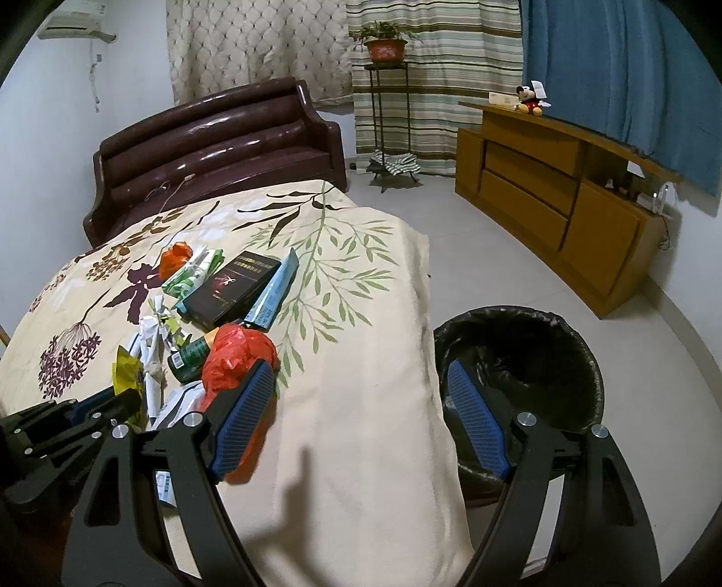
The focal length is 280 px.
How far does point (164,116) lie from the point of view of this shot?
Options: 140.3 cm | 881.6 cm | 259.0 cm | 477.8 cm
140.3 cm
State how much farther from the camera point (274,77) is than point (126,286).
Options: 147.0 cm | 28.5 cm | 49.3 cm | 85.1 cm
147.0 cm
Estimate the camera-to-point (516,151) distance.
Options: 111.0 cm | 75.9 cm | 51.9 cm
111.0 cm
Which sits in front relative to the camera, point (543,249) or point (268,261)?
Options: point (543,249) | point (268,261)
point (268,261)
